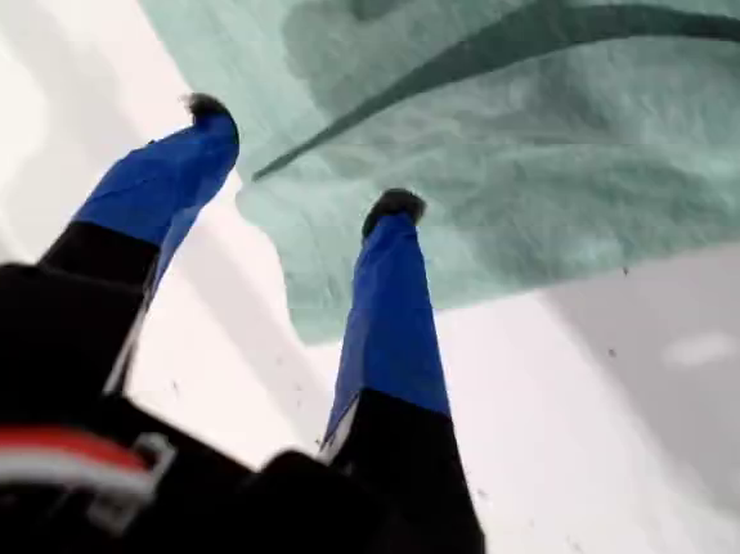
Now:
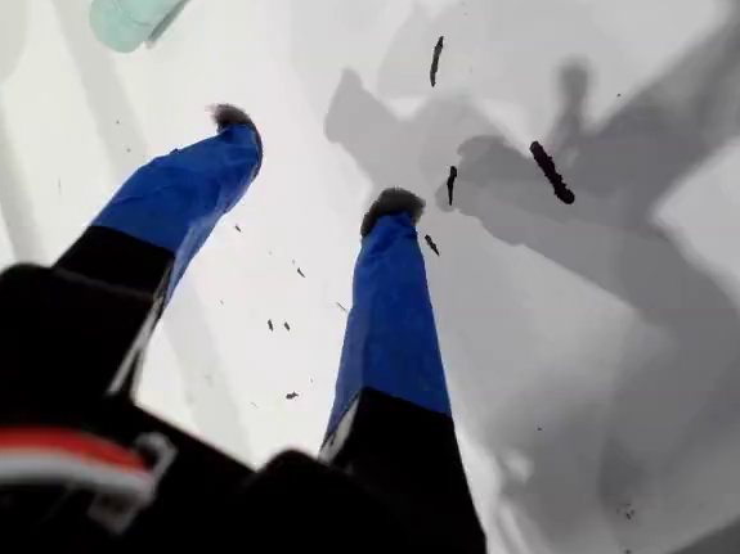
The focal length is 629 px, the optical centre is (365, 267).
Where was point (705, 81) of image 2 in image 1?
out of view
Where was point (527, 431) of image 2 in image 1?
out of view
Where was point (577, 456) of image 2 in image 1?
out of view
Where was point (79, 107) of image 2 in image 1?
[272, 336]
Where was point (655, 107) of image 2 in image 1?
out of view
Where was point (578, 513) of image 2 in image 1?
out of view
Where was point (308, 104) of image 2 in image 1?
[597, 395]
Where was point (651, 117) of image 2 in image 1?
out of view
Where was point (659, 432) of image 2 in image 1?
out of view
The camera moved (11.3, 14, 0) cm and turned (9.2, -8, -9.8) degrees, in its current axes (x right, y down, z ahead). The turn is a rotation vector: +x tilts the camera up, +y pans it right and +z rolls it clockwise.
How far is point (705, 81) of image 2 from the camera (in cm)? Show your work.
Match in image 1: out of view, so can't triangulate
Estimated depth ≈ 12.4 cm
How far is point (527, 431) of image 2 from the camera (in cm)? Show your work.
Match in image 1: out of view, so can't triangulate
Estimated depth ≈ 17.5 cm
